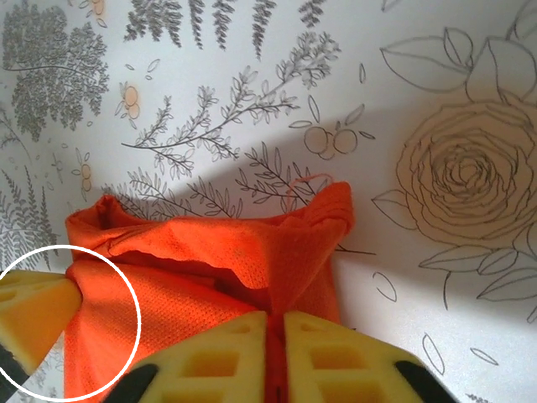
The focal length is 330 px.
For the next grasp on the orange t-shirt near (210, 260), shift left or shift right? With the gripper as reference, the orange t-shirt near (210, 260) sits to the left.
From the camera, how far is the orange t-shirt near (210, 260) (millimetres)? The range from the camera to the orange t-shirt near (210, 260) is 123 mm.
